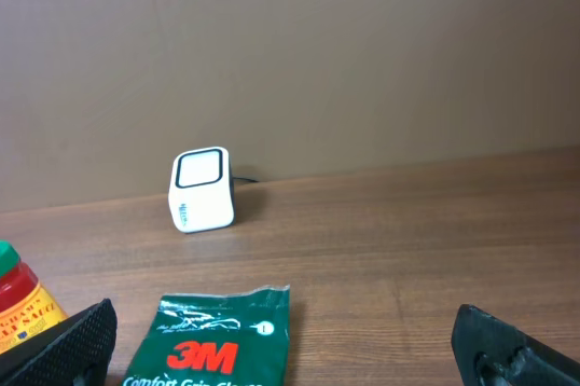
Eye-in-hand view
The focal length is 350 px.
To center the bag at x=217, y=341 on the tool axis, the gripper moves 2.4 in left and 6.9 in down.
Measured along the approach axis, the fingertips are short of the bag by 6.0 in.
